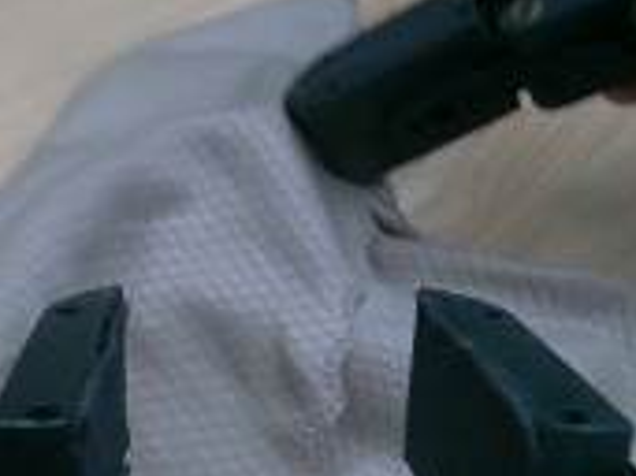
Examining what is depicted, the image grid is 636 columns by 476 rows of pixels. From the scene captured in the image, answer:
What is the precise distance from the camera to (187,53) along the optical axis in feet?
0.663

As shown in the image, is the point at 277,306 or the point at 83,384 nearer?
the point at 83,384

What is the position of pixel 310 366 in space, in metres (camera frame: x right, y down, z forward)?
(-0.002, 0.023, 0.143)

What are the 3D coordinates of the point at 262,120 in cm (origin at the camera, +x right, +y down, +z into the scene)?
(-1.2, -2.3, 16.3)

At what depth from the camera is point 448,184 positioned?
0.704 ft

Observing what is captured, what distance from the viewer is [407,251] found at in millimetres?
168

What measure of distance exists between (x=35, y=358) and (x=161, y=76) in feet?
0.404

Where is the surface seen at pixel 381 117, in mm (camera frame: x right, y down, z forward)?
(11, -22, 157)

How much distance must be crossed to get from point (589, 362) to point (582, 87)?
2.37 inches

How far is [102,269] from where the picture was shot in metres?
0.146

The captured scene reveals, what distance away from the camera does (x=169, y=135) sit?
0.523ft

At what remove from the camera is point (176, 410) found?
0.464ft

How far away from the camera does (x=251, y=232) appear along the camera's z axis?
6.06 inches

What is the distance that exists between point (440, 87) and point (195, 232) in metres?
0.051

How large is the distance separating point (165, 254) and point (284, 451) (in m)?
0.043

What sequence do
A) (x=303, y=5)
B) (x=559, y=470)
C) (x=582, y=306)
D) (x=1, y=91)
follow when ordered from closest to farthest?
(x=559, y=470), (x=582, y=306), (x=1, y=91), (x=303, y=5)

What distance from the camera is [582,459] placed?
0.074 meters

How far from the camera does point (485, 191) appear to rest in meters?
0.216

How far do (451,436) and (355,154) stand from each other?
8.2cm

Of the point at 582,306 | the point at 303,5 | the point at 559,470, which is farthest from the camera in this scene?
the point at 303,5

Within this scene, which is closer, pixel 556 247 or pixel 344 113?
pixel 344 113

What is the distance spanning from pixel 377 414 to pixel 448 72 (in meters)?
0.063

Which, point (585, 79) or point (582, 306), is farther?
point (582, 306)
